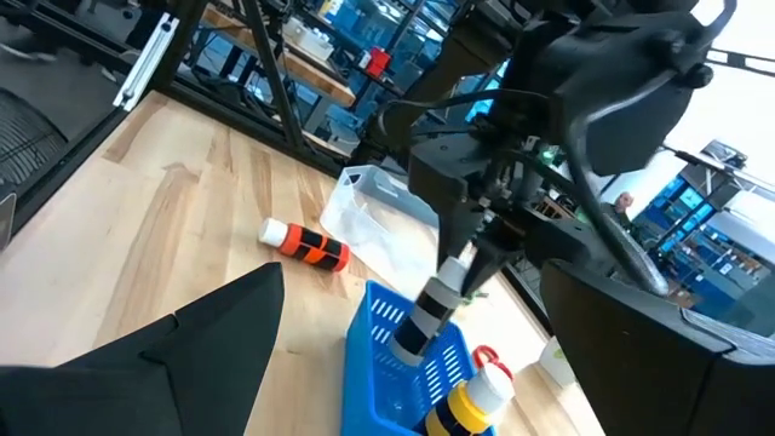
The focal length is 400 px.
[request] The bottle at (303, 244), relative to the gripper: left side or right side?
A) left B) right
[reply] A)
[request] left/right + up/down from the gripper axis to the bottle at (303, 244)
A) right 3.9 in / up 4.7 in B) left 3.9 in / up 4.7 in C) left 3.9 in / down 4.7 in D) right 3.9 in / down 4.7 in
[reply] C)
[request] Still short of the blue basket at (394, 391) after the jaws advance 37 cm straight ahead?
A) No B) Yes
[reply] A)
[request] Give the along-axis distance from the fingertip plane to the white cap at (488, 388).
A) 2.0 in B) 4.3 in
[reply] B)
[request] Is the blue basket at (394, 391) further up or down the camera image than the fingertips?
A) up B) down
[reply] B)
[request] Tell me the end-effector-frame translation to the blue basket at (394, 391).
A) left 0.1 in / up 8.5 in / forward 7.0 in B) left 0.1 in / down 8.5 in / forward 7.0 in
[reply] B)
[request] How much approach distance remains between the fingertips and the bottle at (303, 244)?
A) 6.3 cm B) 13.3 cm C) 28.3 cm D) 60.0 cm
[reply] C)
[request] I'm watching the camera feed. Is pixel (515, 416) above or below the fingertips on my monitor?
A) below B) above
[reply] A)
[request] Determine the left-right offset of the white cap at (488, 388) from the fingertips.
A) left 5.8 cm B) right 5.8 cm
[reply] B)
